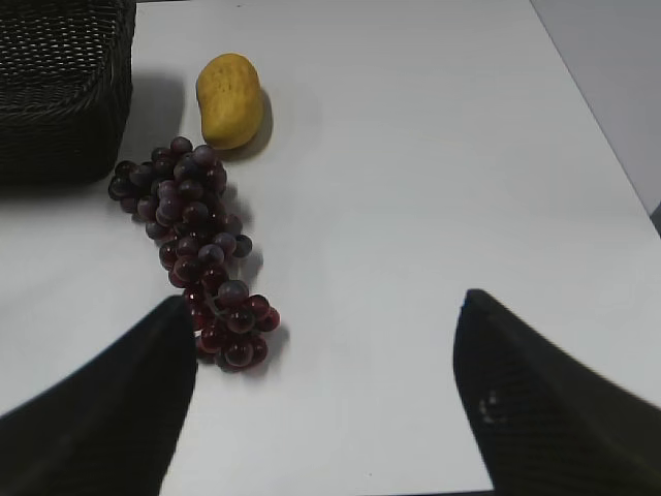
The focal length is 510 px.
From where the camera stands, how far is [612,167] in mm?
443

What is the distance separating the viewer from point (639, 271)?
0.380m

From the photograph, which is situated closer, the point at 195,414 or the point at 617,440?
the point at 617,440

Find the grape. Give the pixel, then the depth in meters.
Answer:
(195, 243), 0.358 meters

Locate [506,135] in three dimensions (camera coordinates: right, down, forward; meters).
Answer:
(0.160, -0.086, 0.470)

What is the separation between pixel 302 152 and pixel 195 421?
0.808ft

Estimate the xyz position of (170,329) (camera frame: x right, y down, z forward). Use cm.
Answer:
(-3.2, 2.0, 10.2)

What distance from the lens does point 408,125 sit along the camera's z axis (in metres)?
0.483

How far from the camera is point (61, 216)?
440mm

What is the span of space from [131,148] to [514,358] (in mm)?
453

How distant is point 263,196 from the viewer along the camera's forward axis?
44.0cm

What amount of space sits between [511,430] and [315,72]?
489 mm

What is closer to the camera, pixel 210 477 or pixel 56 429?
pixel 56 429

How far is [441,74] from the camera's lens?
0.523 metres

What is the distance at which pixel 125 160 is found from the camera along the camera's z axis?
420 millimetres

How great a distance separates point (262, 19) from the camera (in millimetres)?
601

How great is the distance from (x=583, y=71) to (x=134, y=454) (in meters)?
0.546

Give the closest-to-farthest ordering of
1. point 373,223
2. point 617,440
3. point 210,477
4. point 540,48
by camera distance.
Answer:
1. point 617,440
2. point 210,477
3. point 373,223
4. point 540,48
